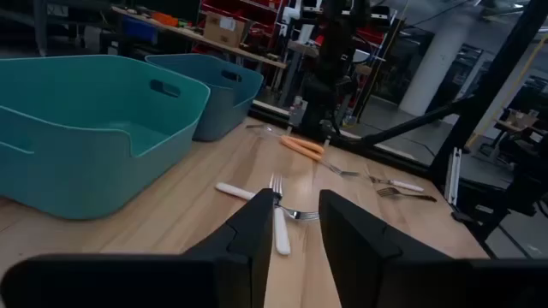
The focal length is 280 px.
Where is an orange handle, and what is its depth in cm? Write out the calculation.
Pixel: (292, 142)
Edges: (282, 136), (321, 155)
Size in pixels = √((321 - 282)² + (155 - 136)²) = 43 px
True size ≈ 10.4 cm
Depth = focal length · true size / size in pixels = 280 · 10.4 / 43 = 67.7 cm
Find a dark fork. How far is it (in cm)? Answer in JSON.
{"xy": [389, 192], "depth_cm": 60.1}
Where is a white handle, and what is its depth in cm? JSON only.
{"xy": [280, 228], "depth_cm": 37.5}
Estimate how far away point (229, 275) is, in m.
0.042
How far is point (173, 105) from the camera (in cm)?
47.9
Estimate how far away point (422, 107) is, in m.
5.101
